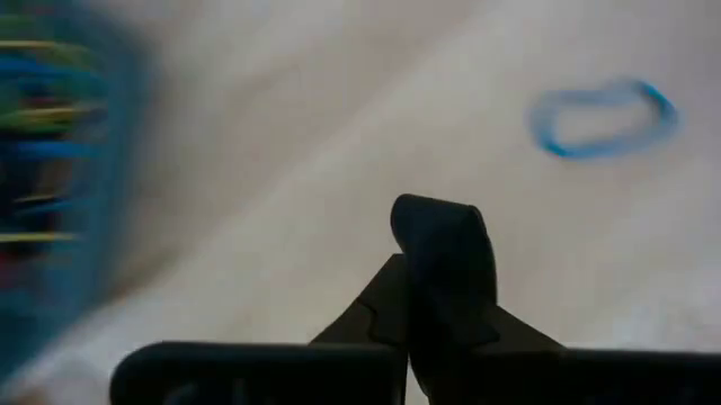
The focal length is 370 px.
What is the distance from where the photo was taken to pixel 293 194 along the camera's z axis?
0.686 ft

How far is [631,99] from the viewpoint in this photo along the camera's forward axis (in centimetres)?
19.9

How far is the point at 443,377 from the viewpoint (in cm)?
7.1

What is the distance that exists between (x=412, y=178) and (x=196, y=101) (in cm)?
12.8

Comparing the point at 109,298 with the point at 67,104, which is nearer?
the point at 67,104

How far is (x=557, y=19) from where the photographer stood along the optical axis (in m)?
0.193

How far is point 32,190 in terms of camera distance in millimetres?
190

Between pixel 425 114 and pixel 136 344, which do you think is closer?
pixel 425 114

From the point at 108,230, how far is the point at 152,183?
39mm

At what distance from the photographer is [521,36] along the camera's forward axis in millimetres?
195

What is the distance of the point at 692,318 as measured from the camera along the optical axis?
217mm

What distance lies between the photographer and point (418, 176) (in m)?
0.207

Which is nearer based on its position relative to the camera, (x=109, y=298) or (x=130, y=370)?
(x=130, y=370)

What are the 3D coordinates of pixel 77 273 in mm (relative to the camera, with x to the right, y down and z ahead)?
(-153, 36, 193)

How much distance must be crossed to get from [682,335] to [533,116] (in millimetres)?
163

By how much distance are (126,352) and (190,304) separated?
0.177 feet

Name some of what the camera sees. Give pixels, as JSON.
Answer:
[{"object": "small floppy band", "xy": [546, 127]}]

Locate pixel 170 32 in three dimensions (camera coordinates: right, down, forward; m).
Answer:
(-0.105, -0.095, 0.197)
